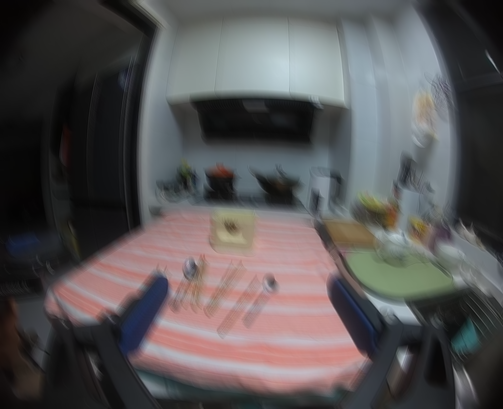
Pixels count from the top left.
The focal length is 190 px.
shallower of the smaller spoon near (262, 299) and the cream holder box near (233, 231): the smaller spoon
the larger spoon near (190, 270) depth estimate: 54.7cm
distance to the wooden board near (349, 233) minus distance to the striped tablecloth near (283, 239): -12.0cm
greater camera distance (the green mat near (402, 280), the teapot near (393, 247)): the teapot
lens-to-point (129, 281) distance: 47.1cm
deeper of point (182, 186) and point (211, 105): point (182, 186)
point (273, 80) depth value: 104.4cm
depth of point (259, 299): 46.5cm
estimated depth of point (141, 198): 109.3cm
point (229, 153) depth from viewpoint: 159.1cm
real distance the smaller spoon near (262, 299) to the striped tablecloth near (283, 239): 41.1cm
